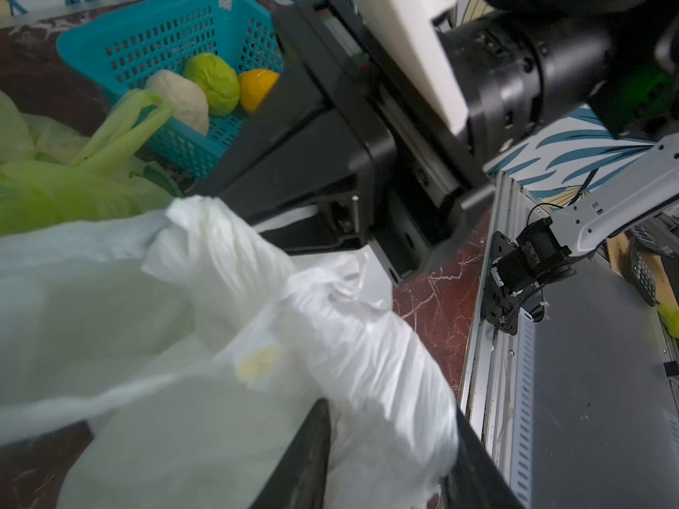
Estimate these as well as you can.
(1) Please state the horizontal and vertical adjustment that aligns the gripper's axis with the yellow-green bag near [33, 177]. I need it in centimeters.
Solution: Left by 21.2cm; up by 3.5cm.
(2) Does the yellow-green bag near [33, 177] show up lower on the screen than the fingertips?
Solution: No.
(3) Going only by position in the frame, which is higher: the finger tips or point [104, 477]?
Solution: The finger tips.
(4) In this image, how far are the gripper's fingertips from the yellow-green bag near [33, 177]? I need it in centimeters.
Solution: 24.5cm.
